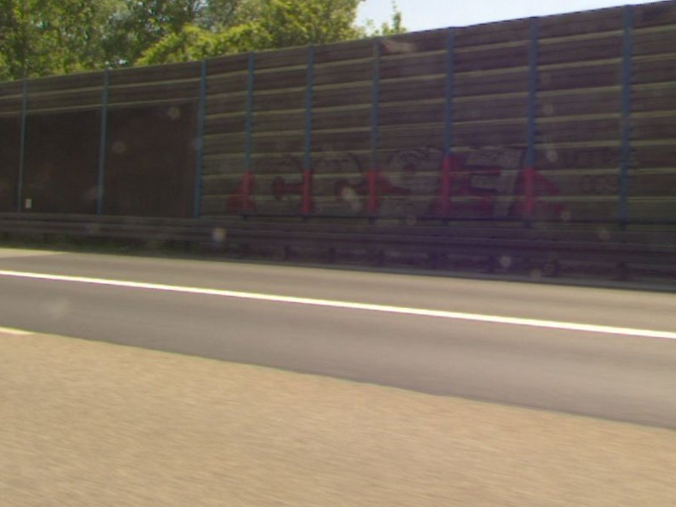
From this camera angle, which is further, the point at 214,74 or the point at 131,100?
the point at 131,100

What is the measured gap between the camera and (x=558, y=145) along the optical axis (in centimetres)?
1598

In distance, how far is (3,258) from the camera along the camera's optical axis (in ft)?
66.2

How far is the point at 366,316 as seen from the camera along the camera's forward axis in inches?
419

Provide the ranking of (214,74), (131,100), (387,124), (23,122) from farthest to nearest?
1. (23,122)
2. (131,100)
3. (214,74)
4. (387,124)

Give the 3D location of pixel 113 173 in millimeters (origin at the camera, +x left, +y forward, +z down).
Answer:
(6230, 25157, -2211)

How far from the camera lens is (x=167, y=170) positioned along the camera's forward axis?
2368cm

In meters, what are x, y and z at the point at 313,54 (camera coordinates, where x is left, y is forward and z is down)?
(0.55, 20.22, -4.58)

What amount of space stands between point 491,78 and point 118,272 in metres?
8.07

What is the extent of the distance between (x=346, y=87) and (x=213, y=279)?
254 inches

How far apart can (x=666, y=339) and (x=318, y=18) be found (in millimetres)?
18601

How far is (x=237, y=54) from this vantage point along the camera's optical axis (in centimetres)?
2577

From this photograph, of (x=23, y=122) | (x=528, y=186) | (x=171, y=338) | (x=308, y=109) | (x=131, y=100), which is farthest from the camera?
(x=23, y=122)

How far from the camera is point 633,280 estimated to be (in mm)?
13909

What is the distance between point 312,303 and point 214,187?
37.0 ft

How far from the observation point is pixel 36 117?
2759cm

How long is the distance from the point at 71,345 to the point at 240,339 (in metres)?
1.58

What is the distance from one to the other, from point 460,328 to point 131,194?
16.9 meters

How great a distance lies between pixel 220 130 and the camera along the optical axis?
22.5 metres

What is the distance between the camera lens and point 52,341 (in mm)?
9112

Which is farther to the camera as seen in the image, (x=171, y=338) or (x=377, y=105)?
(x=377, y=105)

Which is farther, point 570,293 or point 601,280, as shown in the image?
point 601,280

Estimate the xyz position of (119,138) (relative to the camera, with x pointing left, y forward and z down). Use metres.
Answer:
(6.04, 24.93, -3.15)
